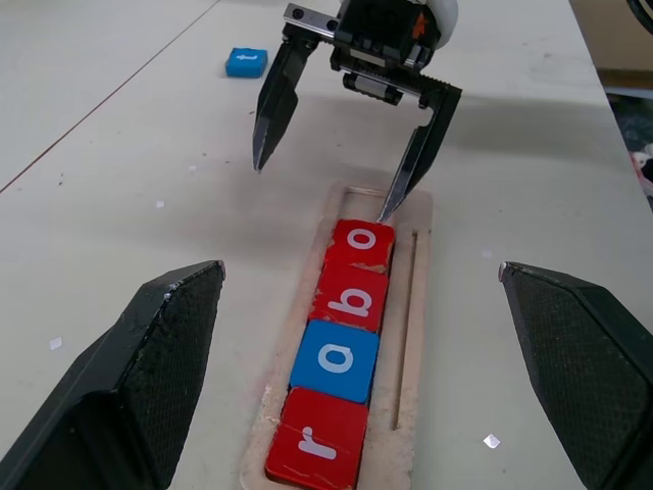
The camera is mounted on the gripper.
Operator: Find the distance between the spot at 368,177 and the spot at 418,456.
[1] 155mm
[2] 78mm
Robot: 1
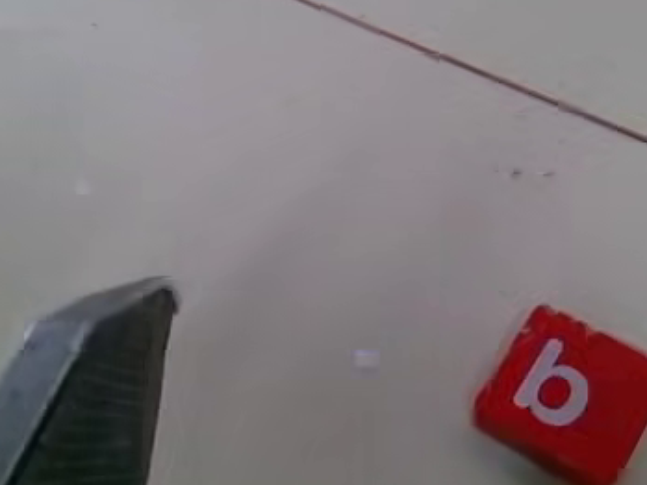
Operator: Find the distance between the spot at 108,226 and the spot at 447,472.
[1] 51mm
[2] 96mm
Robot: 2
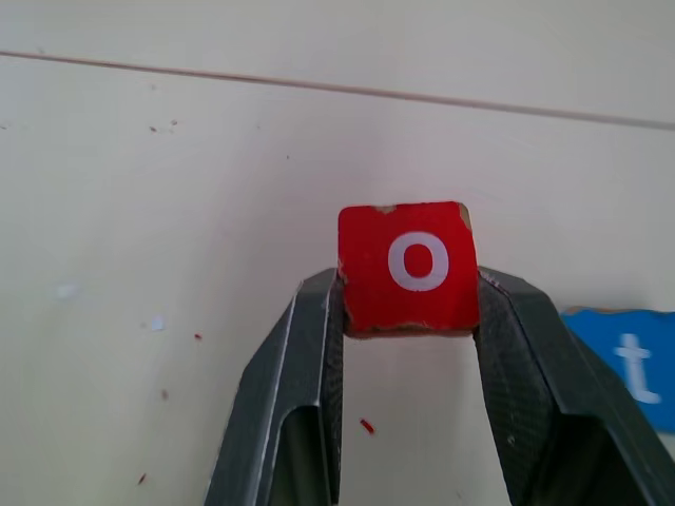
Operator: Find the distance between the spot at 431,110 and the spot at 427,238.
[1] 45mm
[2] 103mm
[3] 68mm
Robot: 3
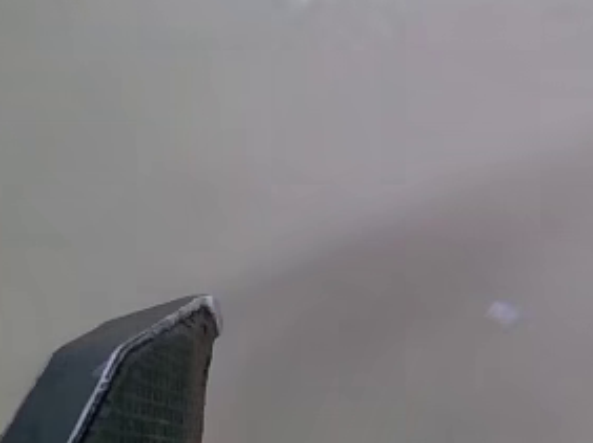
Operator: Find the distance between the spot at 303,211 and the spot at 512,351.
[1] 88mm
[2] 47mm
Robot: 2
